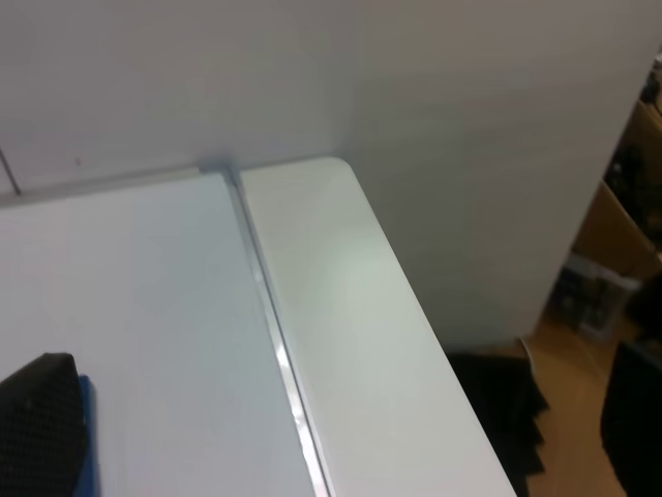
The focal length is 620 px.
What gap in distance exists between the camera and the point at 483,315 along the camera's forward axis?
1175 mm

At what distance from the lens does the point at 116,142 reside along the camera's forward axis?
0.615 meters

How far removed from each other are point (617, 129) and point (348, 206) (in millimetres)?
417

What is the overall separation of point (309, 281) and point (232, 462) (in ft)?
0.593

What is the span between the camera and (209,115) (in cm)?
61.9

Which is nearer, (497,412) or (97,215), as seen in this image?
(97,215)

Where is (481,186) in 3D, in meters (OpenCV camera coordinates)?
(0.207, -0.089, 0.845)

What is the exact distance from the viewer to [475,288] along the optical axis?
107.6 centimetres

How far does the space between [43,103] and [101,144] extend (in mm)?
66

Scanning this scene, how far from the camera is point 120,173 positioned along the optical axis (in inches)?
25.43

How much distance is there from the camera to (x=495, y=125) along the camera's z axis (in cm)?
75.4

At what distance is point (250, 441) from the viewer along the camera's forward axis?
0.464 meters

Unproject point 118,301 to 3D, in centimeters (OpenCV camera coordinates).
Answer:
(-18.4, 4.3, 54.9)

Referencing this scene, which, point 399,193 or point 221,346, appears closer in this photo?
point 221,346

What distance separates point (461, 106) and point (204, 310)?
0.377m

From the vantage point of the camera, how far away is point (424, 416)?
48.2 centimetres

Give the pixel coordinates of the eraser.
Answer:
[90, 435]

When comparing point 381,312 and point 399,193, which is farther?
point 399,193
